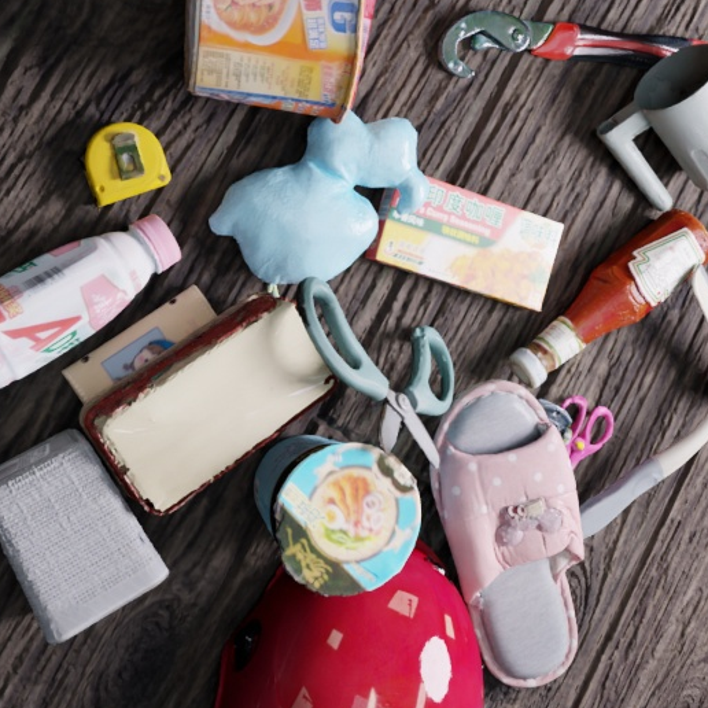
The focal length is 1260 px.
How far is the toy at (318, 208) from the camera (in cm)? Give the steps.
Edge pixels: (244, 261), (413, 127)
Actual size parallel to the image plane: about 16.5 cm
Size in the image = sqrt((413 - 244)^2 + (261 - 127)^2) = 216 px
Distance from the camera = focal length * actual size / size in the image = 1260 * 16.5 / 216 = 96.2 cm
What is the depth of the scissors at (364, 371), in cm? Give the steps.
Edge pixels: (309, 278), (437, 465)
Actual size parallel to the image plane: about 17.1 cm
Size in the image = sqrt((437 - 309)^2 + (465 - 278)^2) = 227 px
Distance from the camera = focal length * actual size / size in the image = 1260 * 17.1 / 227 = 94.9 cm
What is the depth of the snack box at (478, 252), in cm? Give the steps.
Edge pixels: (380, 214), (553, 268)
Actual size parallel to the image plane: about 14.9 cm
Size in the image = sqrt((553 - 380)^2 + (268 - 214)^2) = 181 px
Distance from the camera = focal length * actual size / size in the image = 1260 * 14.9 / 181 = 103.7 cm
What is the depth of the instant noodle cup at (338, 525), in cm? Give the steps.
Edge pixels: (257, 506), (422, 506)
Actual size parallel to the image plane: about 12.3 cm
Size in the image = 422 - 257 = 165 px
Distance from the camera = focal length * actual size / size in the image = 1260 * 12.3 / 165 = 93.9 cm
